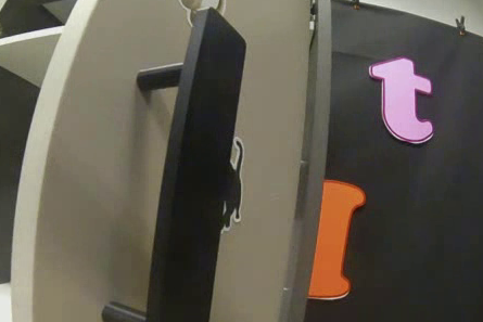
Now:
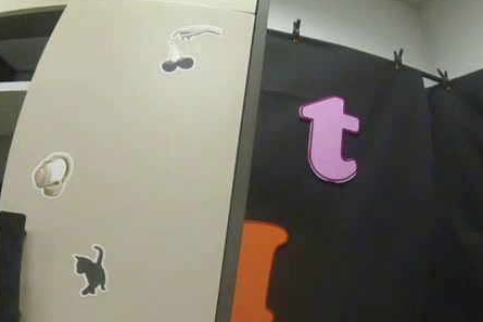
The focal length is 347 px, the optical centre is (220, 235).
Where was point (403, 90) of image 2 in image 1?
[470, 56]
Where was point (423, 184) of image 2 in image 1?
out of view
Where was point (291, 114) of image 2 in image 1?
[362, 73]
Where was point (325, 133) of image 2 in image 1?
[397, 93]
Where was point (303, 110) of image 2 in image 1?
[373, 69]
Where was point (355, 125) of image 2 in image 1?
[427, 86]
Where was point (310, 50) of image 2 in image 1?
[374, 15]
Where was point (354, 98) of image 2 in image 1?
[423, 60]
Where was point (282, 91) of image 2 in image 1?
[352, 53]
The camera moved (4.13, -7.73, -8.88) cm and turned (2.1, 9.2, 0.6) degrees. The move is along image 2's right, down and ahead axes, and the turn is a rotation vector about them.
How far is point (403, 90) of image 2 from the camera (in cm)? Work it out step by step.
Same point in image 1: (470, 56)
Lens distortion: too large to triangulate
Depth ~ 101.5 cm
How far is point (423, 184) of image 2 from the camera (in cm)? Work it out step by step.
Same point in image 1: out of view, so can't triangulate
Depth ~ 97.8 cm
